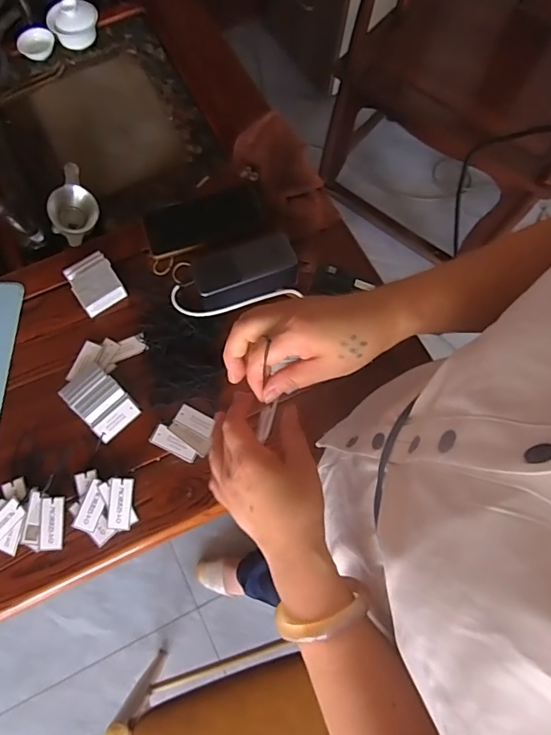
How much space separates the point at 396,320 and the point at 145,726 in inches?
30.09

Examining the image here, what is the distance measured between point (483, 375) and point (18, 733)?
1.474 metres

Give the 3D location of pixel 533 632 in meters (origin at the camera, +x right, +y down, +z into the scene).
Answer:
(0.092, 0.097, 0.185)

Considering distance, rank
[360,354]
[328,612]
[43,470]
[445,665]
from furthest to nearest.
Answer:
[43,470]
[360,354]
[328,612]
[445,665]

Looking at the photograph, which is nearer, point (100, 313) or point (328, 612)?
point (328, 612)

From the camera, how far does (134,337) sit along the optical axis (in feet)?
1.985

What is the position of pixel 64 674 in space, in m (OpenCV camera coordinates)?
(-0.543, 0.778, 1.150)

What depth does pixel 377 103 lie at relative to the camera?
118.1 centimetres

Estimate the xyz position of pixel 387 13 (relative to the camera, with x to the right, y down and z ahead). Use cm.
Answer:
(27.3, -90.0, 122.8)

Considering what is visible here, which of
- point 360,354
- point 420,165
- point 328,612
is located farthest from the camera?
point 420,165

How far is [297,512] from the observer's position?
0.335 m

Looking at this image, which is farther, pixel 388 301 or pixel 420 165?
pixel 420 165

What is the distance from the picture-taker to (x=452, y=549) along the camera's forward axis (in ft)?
0.731

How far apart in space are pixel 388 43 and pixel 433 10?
0.120 meters

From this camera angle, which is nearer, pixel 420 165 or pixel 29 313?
pixel 29 313

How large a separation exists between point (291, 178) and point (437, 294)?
40.4 cm

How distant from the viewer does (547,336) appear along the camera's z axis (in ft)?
0.791

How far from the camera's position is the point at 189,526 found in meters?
0.543

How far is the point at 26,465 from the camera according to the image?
53.4 cm

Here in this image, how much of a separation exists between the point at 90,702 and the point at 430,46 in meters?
1.922

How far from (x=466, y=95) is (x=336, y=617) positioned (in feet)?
4.034

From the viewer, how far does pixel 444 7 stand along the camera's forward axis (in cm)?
124.7

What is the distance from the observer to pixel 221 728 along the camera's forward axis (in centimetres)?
70.8
